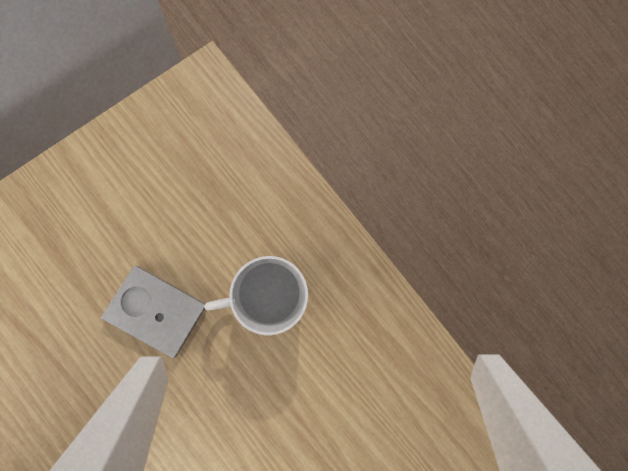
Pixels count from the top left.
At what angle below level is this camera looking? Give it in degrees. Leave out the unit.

81

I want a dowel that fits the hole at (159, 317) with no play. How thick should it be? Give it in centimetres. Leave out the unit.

1

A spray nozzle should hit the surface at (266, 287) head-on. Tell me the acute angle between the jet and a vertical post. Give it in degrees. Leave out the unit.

0

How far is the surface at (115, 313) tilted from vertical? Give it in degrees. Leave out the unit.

90

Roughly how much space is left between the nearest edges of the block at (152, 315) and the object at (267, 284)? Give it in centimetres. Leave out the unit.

2

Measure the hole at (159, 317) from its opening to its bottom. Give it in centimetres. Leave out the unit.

1

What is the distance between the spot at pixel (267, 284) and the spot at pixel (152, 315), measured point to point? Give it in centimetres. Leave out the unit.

16

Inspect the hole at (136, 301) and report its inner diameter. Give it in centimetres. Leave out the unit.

4

